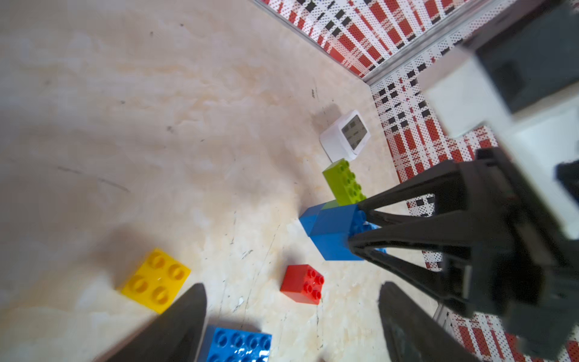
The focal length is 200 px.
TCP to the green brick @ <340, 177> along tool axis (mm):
157
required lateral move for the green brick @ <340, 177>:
right
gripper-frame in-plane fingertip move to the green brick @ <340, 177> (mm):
right: 59; down: 21
